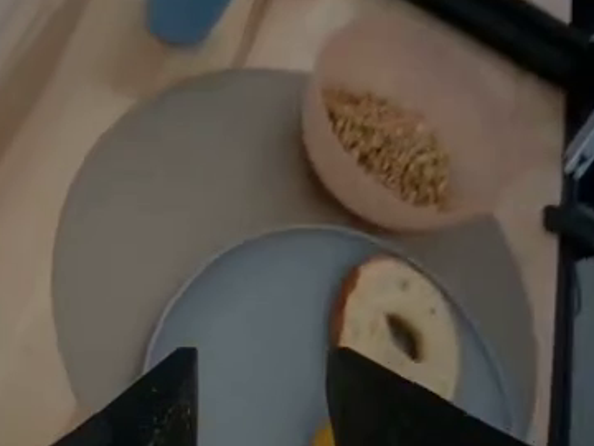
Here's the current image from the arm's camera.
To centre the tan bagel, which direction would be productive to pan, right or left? right
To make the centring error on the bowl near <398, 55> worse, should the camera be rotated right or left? left
